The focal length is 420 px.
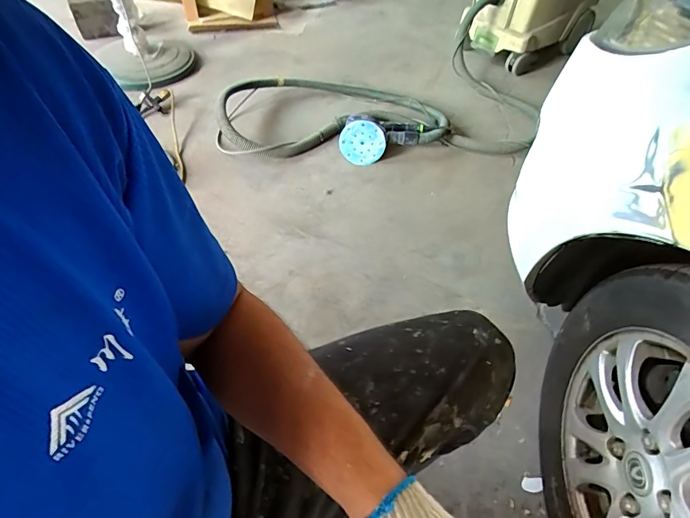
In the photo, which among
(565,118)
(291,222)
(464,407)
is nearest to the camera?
(464,407)

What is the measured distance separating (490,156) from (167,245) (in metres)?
1.38

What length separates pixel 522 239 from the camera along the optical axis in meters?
1.00

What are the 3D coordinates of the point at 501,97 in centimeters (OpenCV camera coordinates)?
(59.7, -61.7, 160.8)

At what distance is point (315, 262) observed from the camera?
1.10 metres

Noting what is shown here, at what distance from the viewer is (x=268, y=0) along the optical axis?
2.12 meters

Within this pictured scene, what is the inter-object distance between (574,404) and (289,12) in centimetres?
209.8

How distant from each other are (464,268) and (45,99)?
1064 mm

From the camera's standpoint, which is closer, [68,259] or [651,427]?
[68,259]

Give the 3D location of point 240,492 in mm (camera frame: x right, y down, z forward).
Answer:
(-99, 221, 398)

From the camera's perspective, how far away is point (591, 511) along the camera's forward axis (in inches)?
27.16

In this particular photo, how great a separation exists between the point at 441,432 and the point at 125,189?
414 mm

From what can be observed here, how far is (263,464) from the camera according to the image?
16.56 inches

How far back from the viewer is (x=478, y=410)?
0.49 meters

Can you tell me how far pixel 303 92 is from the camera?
1.59 meters

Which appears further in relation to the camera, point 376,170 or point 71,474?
point 376,170

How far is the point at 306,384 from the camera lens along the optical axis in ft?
1.00

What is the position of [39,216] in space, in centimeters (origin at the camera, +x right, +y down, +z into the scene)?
(-12.8, -1.8, 17.6)

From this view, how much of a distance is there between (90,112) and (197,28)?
209.5 centimetres

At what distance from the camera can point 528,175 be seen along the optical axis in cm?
90.5

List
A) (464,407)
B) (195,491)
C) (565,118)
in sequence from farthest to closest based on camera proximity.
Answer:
(565,118) → (464,407) → (195,491)

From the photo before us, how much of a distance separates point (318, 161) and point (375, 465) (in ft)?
4.03

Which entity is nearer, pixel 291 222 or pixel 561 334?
pixel 561 334
